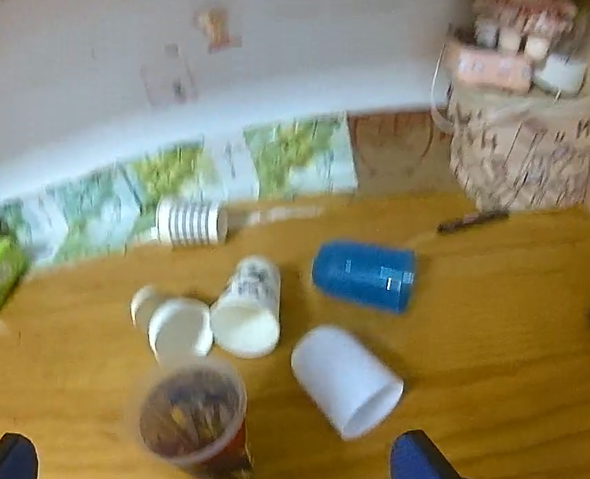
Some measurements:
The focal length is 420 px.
Which is at less depth: pixel 524,442 or pixel 573,252? Pixel 524,442
is pixel 368,142 further away than 40 cm from cam
Return a boolean. True
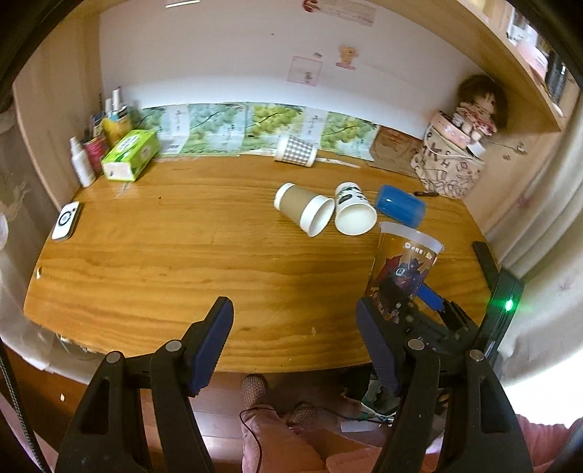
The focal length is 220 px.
Which is at less depth: pixel 267,318 or pixel 323,56? Pixel 267,318
is pixel 229,112 further away than 20 cm from cam
Return a boolean. True
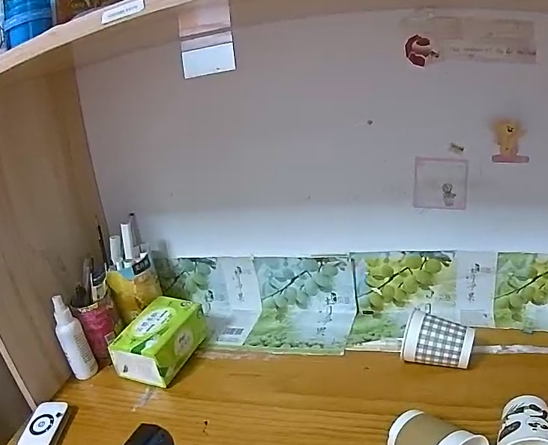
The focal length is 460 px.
is pixel 241,413 further away than 100 cm from cam
Return a boolean. False
